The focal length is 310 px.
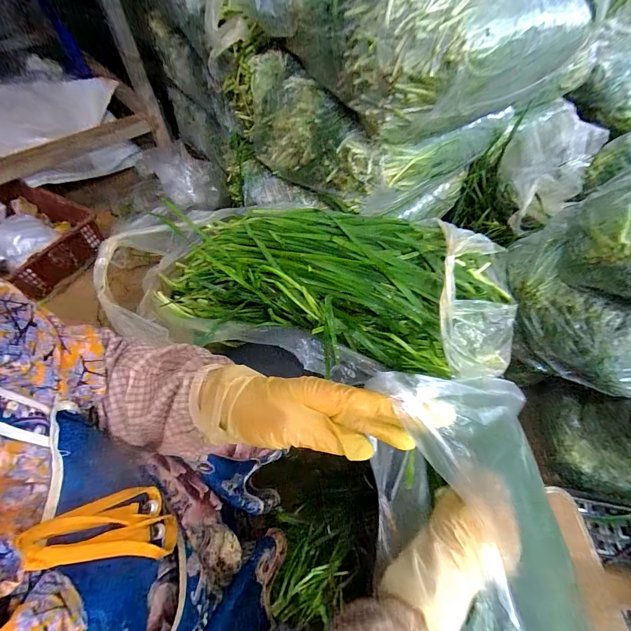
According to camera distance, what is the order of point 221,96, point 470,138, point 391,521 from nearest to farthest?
1. point 391,521
2. point 470,138
3. point 221,96

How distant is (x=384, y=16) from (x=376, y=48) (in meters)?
0.05

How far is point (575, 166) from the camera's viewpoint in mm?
849

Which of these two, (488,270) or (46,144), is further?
(46,144)

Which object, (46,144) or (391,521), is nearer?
(391,521)

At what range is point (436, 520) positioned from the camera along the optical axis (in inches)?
11.66

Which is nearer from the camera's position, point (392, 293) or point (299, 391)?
point (299, 391)

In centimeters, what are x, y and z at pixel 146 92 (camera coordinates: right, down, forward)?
(-66.0, -87.2, 122.7)

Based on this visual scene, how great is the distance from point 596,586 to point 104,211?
166.7cm

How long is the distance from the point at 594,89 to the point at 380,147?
1.16m

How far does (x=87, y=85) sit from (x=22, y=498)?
5.956ft

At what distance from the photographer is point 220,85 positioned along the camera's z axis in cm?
81.9

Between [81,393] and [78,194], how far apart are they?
1.30 m

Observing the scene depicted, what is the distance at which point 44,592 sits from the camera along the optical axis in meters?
0.18

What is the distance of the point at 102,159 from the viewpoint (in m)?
1.25

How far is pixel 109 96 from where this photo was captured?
1323 millimetres

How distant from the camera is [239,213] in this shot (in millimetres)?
605

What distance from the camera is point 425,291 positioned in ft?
1.60

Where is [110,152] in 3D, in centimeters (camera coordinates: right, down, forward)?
(-81.7, -64.7, 124.8)

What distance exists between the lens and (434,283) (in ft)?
1.57

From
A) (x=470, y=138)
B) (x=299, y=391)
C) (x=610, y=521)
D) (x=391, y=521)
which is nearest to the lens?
(x=299, y=391)

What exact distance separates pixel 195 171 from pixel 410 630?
42.89 inches

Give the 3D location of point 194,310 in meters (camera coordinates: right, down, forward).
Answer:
(-0.209, -0.009, 0.540)
